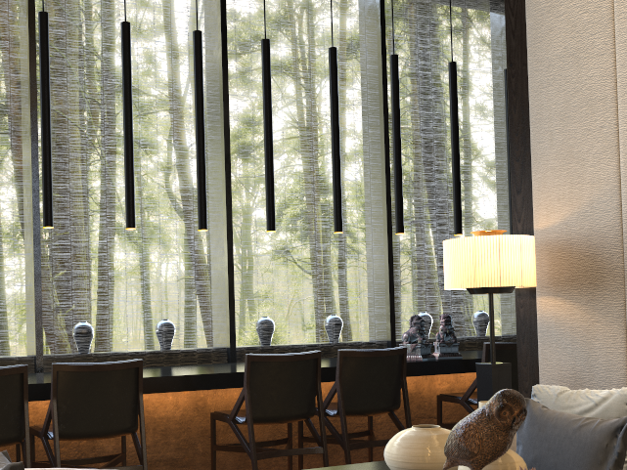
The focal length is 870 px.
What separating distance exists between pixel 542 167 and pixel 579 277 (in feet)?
1.71

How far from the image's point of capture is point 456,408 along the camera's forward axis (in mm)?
6190

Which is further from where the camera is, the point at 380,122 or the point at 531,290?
the point at 380,122

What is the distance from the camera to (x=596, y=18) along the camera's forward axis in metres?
3.62

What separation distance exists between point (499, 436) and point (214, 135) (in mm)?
5308

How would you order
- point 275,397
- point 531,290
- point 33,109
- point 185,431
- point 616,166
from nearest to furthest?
point 616,166
point 531,290
point 275,397
point 185,431
point 33,109

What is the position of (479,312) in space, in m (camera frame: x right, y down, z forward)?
(1.51, 0.71, 7.98)

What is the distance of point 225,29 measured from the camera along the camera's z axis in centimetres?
694

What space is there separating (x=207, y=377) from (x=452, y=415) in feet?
6.78

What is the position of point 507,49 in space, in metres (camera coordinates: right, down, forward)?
(0.86, -0.83, 4.03)

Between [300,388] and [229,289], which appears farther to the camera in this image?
[229,289]

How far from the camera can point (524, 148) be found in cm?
394

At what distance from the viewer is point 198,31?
552 centimetres

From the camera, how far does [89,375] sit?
416 cm

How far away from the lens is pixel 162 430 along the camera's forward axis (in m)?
5.12

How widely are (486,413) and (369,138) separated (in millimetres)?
5688

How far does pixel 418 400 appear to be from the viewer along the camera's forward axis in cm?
604

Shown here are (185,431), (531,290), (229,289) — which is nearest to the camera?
(531,290)

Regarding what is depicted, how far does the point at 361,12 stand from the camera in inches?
313

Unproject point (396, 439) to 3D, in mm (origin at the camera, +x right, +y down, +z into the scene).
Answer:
(236, 581, 2448)

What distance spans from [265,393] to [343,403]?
0.48 meters

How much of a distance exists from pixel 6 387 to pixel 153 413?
128cm

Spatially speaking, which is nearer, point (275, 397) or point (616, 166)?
point (616, 166)
